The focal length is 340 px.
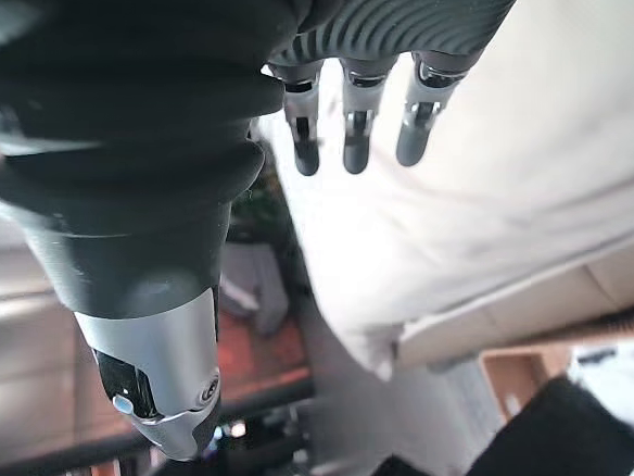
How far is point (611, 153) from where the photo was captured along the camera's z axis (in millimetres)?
337

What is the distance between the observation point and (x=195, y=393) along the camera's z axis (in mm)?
78

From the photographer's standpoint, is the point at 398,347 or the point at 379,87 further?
the point at 398,347

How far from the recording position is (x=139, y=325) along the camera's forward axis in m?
0.07

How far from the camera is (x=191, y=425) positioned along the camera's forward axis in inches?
3.20

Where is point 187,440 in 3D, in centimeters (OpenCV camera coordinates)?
(-3.3, 5.1, 8.3)

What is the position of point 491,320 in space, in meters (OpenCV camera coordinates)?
(0.345, 0.163, 0.686)

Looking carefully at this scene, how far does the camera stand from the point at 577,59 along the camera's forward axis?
0.31 m

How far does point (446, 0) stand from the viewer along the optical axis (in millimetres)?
84

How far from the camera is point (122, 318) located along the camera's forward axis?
2.51 inches

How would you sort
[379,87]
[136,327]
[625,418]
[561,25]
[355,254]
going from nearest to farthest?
1. [136,327]
2. [379,87]
3. [561,25]
4. [625,418]
5. [355,254]

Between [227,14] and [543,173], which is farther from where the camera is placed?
[543,173]

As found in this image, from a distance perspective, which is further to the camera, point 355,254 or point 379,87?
point 355,254

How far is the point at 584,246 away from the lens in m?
0.48

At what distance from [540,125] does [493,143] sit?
0.155 feet

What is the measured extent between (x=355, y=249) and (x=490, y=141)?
34.8 cm

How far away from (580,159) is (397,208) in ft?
0.78

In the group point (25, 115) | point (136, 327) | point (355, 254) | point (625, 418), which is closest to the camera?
point (25, 115)

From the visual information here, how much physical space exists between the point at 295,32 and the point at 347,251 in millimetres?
664

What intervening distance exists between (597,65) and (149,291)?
15.22 inches

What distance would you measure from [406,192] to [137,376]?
48.9 centimetres

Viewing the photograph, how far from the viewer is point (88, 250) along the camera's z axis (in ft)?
0.18

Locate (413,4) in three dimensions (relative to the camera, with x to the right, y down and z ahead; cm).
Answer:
(2.2, -5.4, 8.4)
